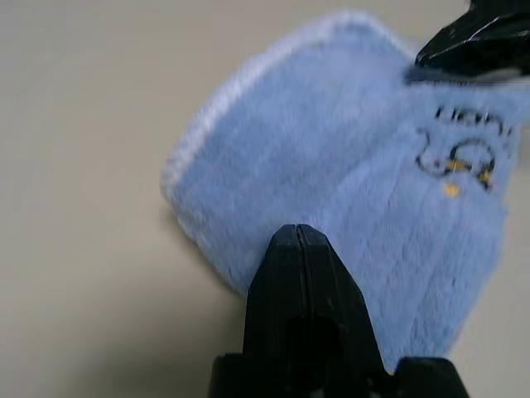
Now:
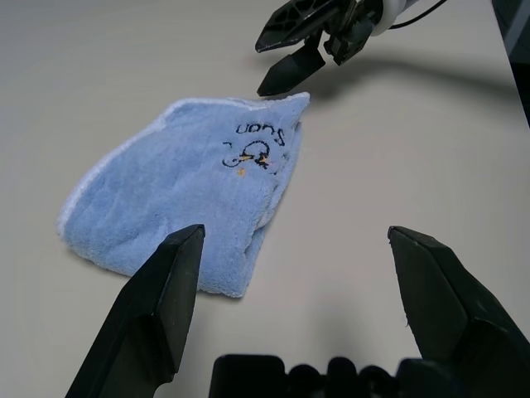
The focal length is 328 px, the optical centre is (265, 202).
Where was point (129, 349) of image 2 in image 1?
on the gripper
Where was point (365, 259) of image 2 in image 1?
out of view
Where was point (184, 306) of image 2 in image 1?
on the gripper
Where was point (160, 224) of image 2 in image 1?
hidden
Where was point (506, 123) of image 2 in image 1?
out of view
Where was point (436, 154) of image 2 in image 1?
out of view
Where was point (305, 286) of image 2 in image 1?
out of view
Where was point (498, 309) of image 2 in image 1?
on the gripper
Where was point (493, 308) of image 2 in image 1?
on the gripper
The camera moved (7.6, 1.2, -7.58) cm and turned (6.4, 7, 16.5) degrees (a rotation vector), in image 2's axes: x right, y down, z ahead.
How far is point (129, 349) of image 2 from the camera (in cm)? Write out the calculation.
In image 1: it moves with the camera, so can't triangulate
Depth by eye ≈ 7.1 cm
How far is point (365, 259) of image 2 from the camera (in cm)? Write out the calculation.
In image 1: out of view, so can't triangulate
Depth by eye ≈ 19.7 cm
